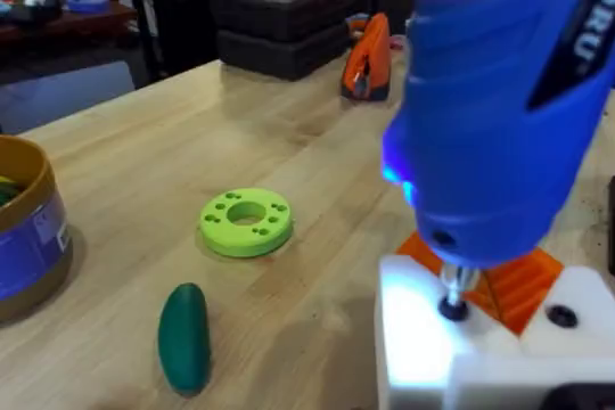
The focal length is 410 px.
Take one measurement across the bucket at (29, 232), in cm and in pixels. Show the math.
Actual size ≈ 12.8 cm
Edges: (37, 145), (37, 305)
Size in the image = 305 − 145 = 160 px
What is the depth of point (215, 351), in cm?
31.1
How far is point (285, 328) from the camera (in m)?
0.333
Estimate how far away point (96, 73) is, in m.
1.368
